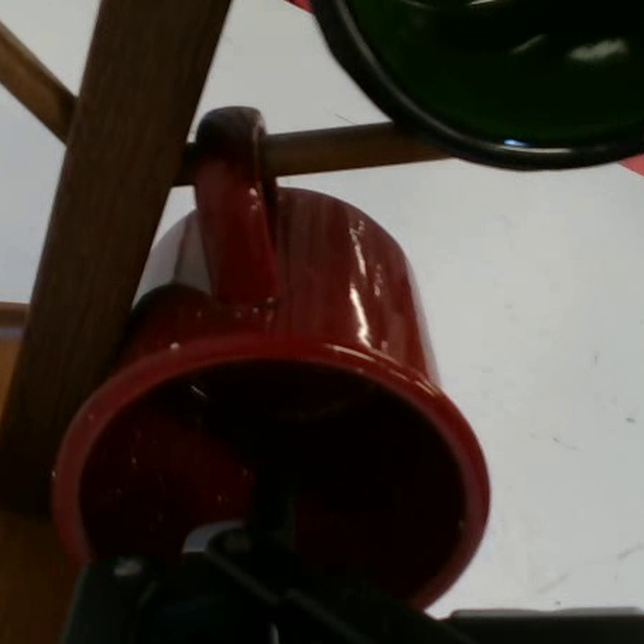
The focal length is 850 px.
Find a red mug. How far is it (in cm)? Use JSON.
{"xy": [281, 355], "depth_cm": 17.2}
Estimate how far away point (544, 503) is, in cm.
37.0
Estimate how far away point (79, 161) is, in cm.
17.0
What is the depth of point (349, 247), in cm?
21.2
